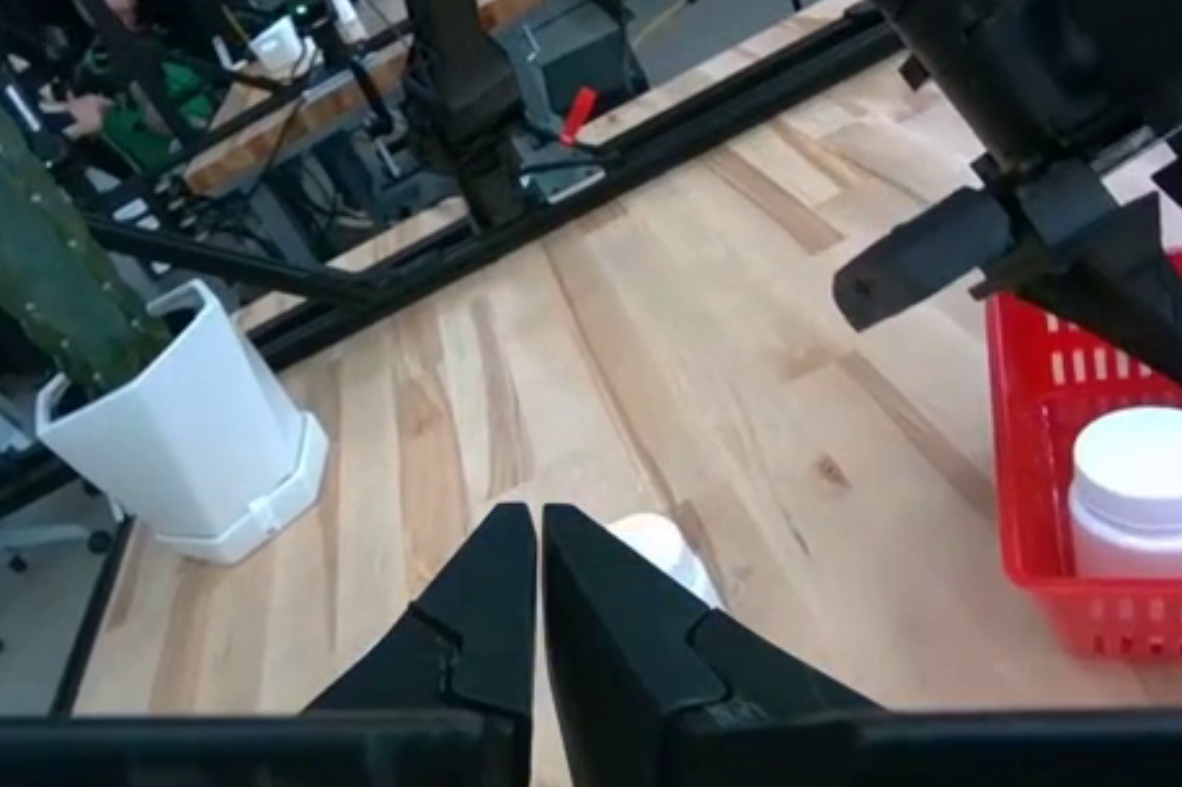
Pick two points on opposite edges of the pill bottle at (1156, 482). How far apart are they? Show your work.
Actual span ≈ 4.8 cm
Endpoints: (1156, 408), (1156, 576)
Span in pixels = 576 − 408 = 168 px
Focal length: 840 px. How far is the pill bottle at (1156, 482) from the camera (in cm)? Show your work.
Depth = focal length × actual span ÷ span in pixels = 840 × 4.8 ÷ 168 = 24.0 cm
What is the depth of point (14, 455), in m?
0.82
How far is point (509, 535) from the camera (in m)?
0.10
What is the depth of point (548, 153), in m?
0.73
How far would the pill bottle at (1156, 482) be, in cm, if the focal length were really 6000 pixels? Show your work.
Depth = focal length × actual span ÷ span in pixels = 6000 × 4.8 ÷ 168 = 171.4 cm
